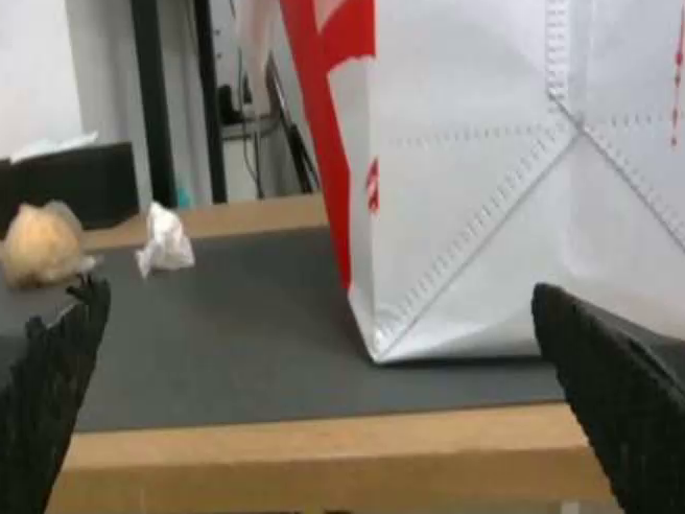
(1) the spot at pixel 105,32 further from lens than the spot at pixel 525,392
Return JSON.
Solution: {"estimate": true}
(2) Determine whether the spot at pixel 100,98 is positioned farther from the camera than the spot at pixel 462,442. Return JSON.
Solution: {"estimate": true}
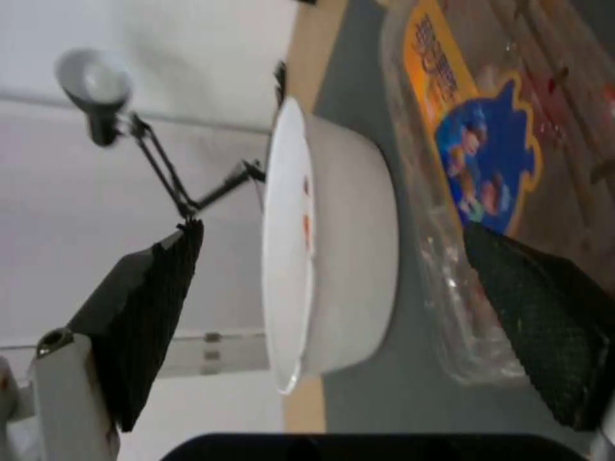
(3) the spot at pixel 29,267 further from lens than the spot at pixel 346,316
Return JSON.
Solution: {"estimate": true}
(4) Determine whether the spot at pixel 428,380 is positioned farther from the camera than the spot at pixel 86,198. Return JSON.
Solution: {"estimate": false}
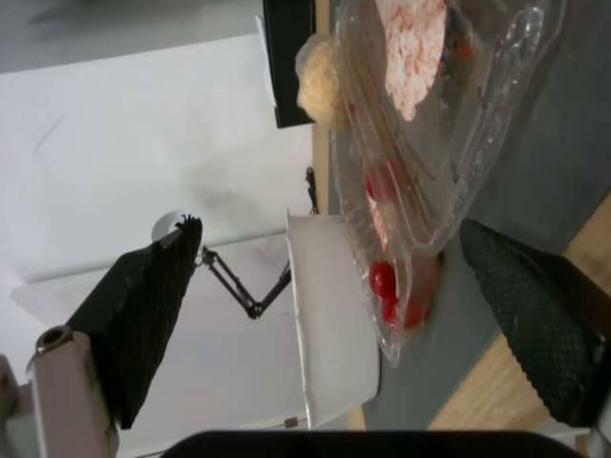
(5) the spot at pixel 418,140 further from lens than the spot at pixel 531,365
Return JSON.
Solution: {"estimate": true}
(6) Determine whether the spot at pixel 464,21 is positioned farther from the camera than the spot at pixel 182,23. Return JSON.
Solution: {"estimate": false}
